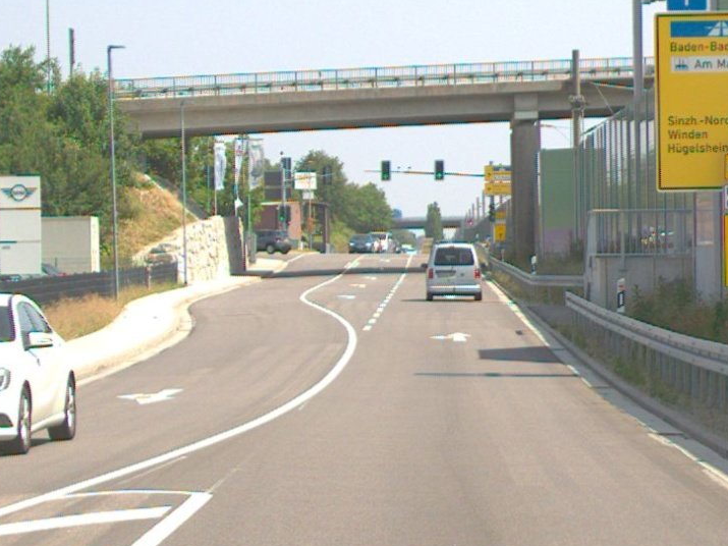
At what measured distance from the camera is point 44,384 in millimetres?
31106

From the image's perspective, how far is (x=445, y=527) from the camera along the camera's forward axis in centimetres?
2086

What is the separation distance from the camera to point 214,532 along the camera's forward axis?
20.5 meters

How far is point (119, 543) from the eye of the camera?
19.5 m
